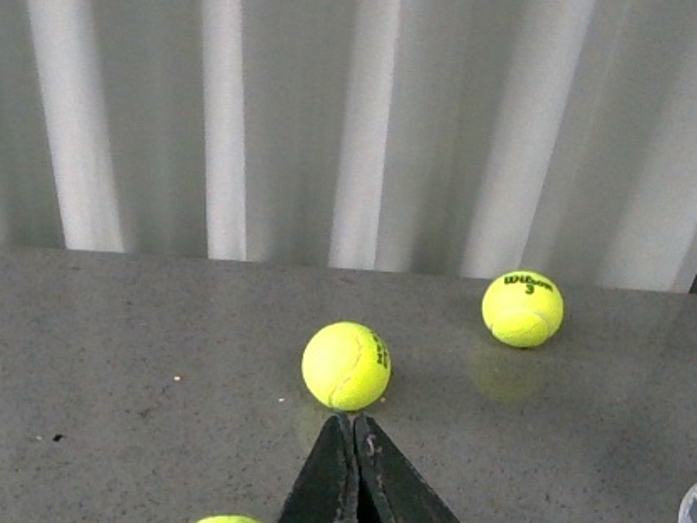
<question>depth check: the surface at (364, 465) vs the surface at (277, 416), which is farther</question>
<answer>the surface at (277, 416)</answer>
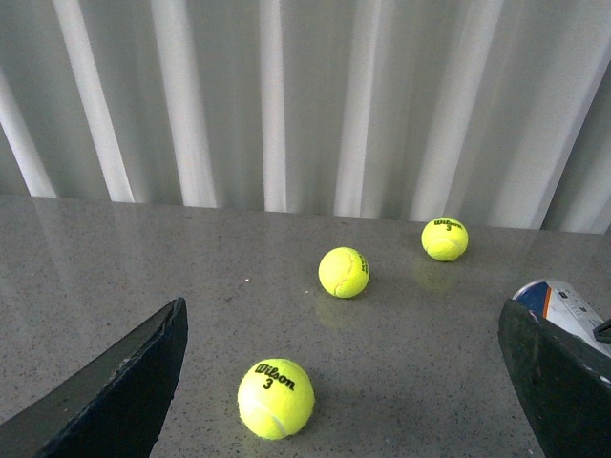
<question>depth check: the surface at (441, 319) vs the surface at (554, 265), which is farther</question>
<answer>the surface at (554, 265)</answer>
